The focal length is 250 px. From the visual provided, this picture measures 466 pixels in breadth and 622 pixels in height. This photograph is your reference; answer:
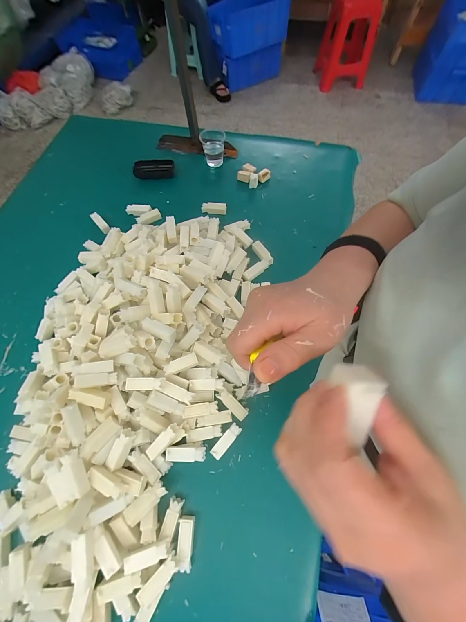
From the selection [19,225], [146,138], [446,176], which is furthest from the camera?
[146,138]

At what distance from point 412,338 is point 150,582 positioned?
0.459 metres

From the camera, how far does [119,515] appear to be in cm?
36.7

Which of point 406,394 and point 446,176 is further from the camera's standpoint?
point 446,176

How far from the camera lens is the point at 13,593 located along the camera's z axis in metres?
0.357

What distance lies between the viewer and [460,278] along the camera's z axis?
0.165 meters

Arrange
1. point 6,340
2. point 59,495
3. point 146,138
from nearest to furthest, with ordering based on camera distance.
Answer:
point 59,495 < point 6,340 < point 146,138

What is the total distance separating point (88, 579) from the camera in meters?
0.321

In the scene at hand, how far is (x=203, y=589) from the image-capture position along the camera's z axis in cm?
36.4

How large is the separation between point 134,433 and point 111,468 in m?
0.059

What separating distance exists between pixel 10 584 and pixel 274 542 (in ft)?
1.282

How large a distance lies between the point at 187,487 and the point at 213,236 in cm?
49.9

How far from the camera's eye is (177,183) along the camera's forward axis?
68.9 cm

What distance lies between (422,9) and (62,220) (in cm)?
240.6

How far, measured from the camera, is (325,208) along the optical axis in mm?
634

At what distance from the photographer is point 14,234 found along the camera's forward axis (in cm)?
64.8

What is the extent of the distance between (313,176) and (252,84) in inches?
71.79

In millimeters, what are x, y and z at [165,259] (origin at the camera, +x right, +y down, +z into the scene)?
(-139, -107, 513)

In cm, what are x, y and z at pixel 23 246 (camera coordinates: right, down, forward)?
(-53.5, -16.3, 63.5)

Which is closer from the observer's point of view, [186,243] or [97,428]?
[97,428]

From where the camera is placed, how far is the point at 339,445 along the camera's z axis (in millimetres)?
109

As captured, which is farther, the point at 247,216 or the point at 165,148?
the point at 165,148

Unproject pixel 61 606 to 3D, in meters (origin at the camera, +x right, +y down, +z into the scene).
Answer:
(-0.226, 0.389, 0.328)
